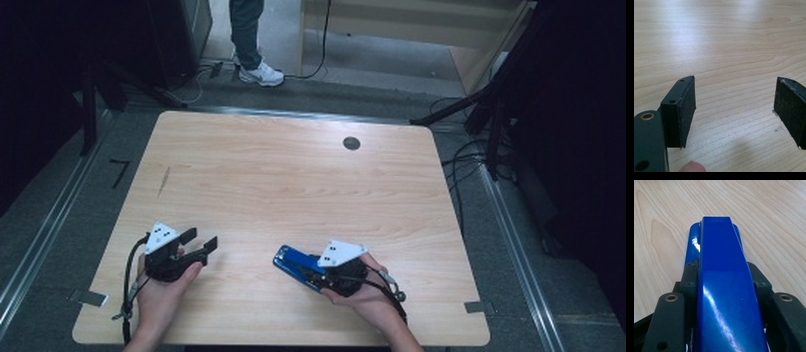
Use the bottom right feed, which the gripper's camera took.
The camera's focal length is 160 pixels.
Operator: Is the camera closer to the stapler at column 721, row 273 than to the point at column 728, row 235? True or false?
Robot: true
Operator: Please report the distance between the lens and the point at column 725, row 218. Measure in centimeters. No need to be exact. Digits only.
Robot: 13
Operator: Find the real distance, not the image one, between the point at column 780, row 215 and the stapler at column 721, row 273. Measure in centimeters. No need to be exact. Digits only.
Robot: 14
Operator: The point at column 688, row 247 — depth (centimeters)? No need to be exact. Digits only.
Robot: 14
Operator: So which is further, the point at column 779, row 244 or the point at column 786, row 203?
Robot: point at column 786, row 203
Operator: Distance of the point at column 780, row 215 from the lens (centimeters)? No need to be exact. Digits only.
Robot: 19
